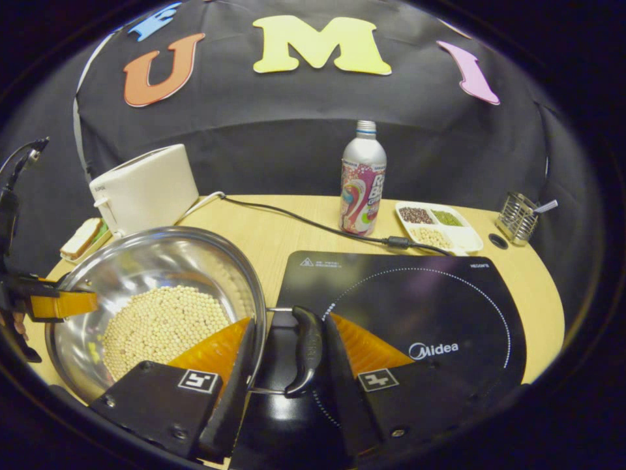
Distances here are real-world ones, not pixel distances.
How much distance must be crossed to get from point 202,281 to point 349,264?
0.166 m

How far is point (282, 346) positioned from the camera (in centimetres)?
13.7

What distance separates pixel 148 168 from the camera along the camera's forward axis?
26.0cm

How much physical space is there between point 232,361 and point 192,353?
0.93 inches

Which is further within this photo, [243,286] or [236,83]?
[236,83]

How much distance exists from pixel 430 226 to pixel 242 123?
0.529 m

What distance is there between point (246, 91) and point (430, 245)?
22.90 inches

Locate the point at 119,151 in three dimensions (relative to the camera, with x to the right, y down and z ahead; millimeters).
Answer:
(-681, -358, 449)

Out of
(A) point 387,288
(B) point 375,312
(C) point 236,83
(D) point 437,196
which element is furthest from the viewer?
(D) point 437,196

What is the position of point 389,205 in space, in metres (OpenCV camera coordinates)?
(0.170, -0.074, 0.437)

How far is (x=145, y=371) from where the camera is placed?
47 mm

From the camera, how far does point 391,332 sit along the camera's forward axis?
14.5cm

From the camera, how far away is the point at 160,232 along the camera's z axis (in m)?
0.210

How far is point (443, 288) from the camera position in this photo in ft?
0.590

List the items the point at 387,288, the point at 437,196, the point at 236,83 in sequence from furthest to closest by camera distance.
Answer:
the point at 437,196 → the point at 236,83 → the point at 387,288

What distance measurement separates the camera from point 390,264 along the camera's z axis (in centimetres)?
21.2

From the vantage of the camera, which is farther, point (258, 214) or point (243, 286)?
point (258, 214)

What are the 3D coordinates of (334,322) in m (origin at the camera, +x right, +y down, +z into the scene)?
(0.016, 0.068, 0.134)

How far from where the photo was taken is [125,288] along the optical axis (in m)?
0.183

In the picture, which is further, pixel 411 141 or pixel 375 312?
pixel 411 141

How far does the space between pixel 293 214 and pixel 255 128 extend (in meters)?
0.315

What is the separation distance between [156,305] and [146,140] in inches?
24.82

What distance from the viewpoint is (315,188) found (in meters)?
0.591
